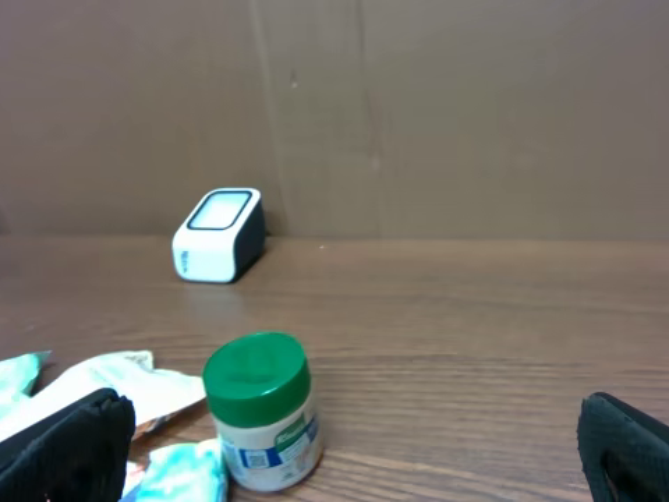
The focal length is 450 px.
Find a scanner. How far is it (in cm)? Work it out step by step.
Pixel: (218, 236)
Endpoints: (173, 236), (265, 236)
Apparent size = 265 - 173 = 92 px
True size: about 11.8 cm
Depth = focal length * true size / apparent size = 450 * 11.8 / 92 = 57.7 cm
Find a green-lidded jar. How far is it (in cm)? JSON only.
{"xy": [264, 410], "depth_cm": 26.3}
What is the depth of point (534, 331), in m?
0.423
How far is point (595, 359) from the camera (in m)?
0.378
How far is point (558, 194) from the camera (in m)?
0.570
